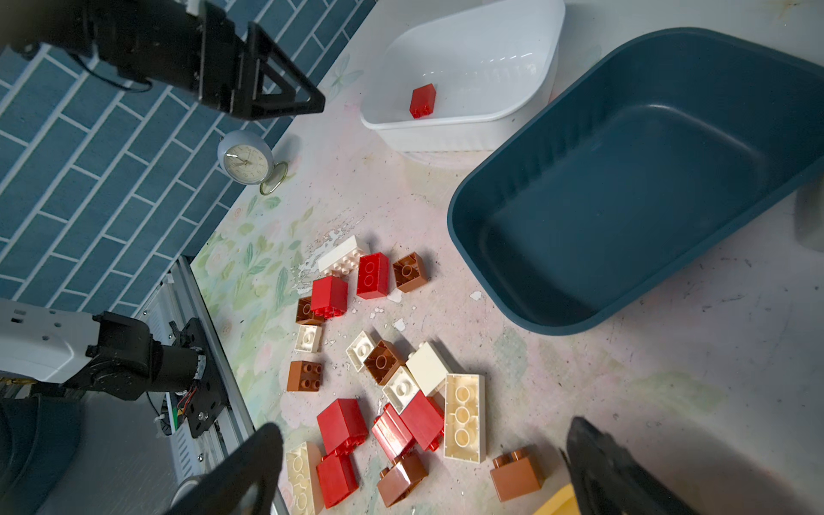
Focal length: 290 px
Horizontal alignment with the white lego near (465, 424) requires moving which way, left or right?
right
how far till the fingertips are even with the white lego near (465, 424)
Roughly is fine.
102 mm
